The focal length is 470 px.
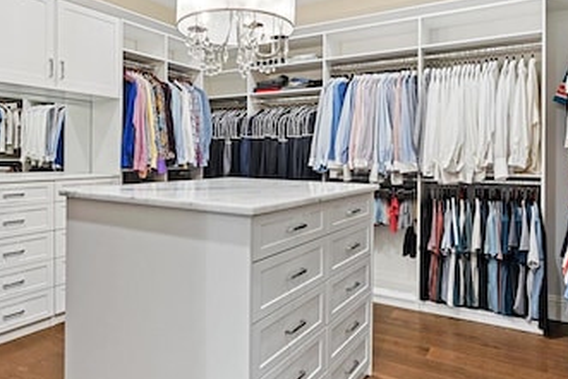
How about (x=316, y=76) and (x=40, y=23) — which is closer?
(x=40, y=23)

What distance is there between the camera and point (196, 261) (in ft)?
5.35

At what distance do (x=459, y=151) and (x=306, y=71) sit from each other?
1802mm

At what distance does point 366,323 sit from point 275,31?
5.47 feet

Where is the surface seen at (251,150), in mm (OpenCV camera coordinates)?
(-344, -400, 4614)

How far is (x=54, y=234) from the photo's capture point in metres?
3.25

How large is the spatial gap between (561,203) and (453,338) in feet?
4.59

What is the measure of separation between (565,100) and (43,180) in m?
3.57

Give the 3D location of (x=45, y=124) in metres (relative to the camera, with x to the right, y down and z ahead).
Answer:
(-1.85, -0.51, 3.44)

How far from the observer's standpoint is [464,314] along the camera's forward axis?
3809mm

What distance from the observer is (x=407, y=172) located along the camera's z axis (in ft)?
12.8

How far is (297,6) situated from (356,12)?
62cm

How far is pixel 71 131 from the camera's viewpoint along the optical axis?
365cm

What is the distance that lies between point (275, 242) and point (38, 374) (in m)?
1.78

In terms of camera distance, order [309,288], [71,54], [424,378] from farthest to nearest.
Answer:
[71,54] → [424,378] → [309,288]

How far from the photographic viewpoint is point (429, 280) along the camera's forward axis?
3.92 m

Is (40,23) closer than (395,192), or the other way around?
(40,23)

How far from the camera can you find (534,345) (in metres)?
3.33

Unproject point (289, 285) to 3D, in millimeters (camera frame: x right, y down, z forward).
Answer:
(7, 352, 1813)

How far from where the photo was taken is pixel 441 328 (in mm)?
3581

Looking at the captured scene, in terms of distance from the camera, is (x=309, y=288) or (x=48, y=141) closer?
(x=309, y=288)

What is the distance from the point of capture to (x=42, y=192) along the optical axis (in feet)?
10.3

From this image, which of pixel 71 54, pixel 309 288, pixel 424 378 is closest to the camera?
pixel 309 288
